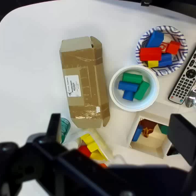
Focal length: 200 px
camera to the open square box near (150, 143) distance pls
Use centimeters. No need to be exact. 74
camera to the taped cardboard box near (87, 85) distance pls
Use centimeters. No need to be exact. 66
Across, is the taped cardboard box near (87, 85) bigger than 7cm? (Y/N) Y.
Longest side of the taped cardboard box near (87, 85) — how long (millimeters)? 313
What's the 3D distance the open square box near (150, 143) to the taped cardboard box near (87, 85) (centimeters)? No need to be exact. 32
